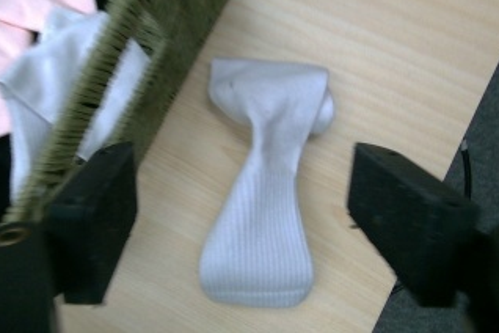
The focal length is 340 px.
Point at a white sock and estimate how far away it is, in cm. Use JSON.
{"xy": [272, 95], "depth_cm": 20.8}
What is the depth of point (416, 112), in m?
0.23
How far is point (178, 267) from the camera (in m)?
0.24
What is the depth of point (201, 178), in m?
0.24
